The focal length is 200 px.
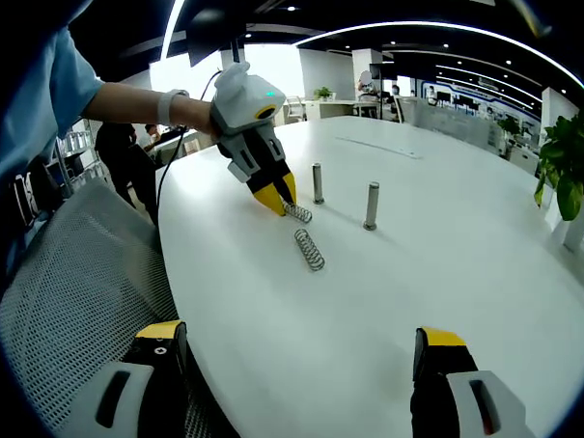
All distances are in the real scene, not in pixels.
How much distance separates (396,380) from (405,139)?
2.325 ft

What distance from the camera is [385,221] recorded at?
0.793 feet

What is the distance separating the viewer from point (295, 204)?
0.286 m

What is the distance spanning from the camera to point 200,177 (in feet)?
1.528

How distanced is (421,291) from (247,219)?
230mm

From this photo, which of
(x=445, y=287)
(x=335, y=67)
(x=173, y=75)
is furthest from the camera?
(x=335, y=67)

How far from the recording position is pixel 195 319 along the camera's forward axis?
0.511 ft

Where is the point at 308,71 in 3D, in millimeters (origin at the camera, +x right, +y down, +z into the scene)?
(389, -3697, 4160)

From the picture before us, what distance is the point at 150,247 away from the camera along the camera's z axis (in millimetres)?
282

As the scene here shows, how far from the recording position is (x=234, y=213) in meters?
0.299

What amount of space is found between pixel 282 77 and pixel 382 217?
5.104 meters

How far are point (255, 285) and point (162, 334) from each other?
0.377 ft

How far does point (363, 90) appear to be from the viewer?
11.445 feet

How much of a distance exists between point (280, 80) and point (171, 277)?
16.873 feet

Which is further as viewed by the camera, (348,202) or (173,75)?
(173,75)

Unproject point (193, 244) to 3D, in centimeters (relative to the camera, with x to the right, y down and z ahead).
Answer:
(-13.1, 3.3, 24.9)

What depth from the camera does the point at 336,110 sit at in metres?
3.523

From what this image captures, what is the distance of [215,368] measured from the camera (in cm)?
11.8

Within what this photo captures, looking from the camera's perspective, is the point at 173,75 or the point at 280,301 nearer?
the point at 280,301

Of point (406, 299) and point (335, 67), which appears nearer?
point (406, 299)

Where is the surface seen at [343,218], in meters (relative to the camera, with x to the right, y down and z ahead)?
(0.065, -0.001, 0.256)

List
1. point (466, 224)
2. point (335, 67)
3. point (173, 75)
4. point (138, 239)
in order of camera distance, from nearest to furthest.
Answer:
point (466, 224)
point (138, 239)
point (173, 75)
point (335, 67)

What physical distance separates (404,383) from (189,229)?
0.315 metres
